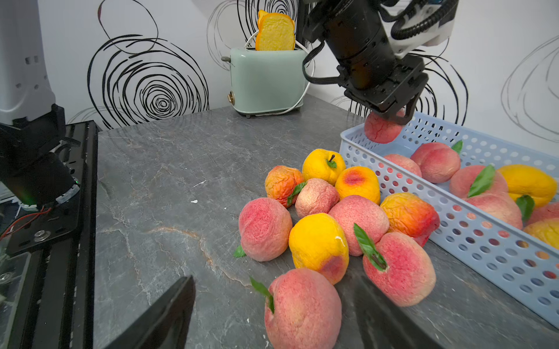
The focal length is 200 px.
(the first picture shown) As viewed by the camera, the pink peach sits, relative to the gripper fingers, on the right.
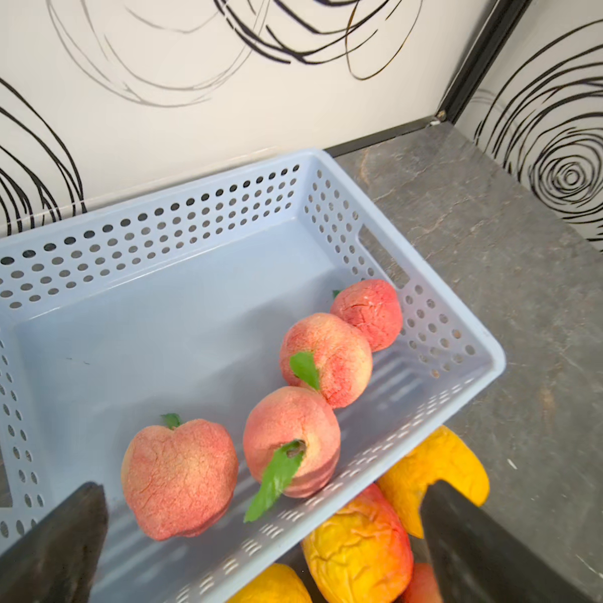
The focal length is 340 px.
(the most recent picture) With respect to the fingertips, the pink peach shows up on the left side of the frame.
